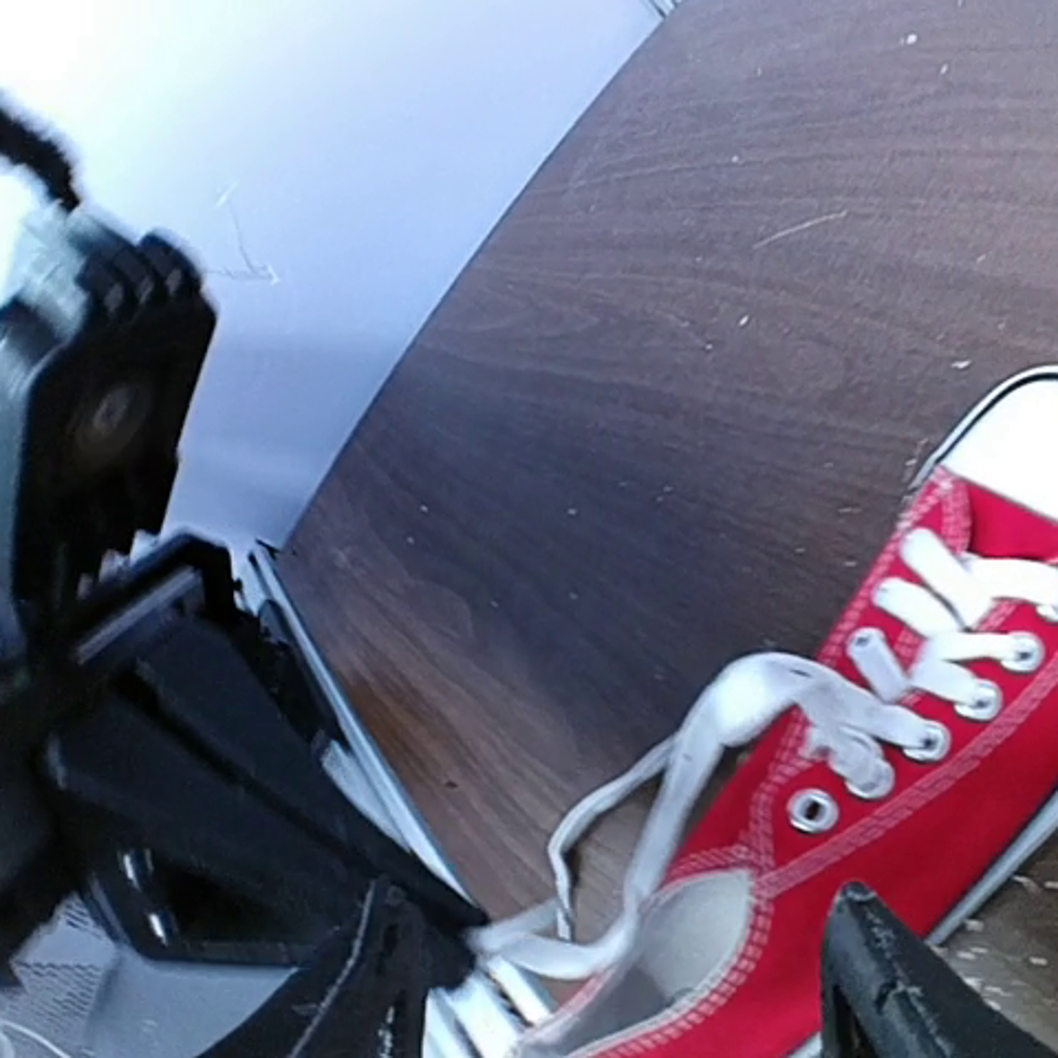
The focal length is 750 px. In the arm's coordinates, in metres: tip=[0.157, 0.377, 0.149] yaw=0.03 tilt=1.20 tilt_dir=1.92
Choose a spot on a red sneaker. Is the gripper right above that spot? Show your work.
Red sneaker: at (995, 660)
Going straight down, the gripper lands at: (926, 945)
Offset right in the picture ~ 0.045 m
Offset up in the picture ~ 0.058 m
Picture right, in the arm's axes = (cos(yaw), sin(yaw)) = (cos(0.03), sin(0.03)) = (1.000, 0.030)
Picture up, in the arm's axes = (-sin(yaw), cos(yaw)) = (-0.030, 1.000)
Move = offset right * picture right + offset up * picture up = 0.045 * (1.000, 0.030) + 0.058 * (-0.030, 1.000) = (0.043, 0.059) m
New position = tip + move = (0.157, 0.377) + (0.043, 0.059) = (0.200, 0.436) m
Length of the move = sqrt(0.043**2 + 0.059**2) = 0.073 m
Lined up (within 0.02 m)? 0.073 >= 0.02, so no
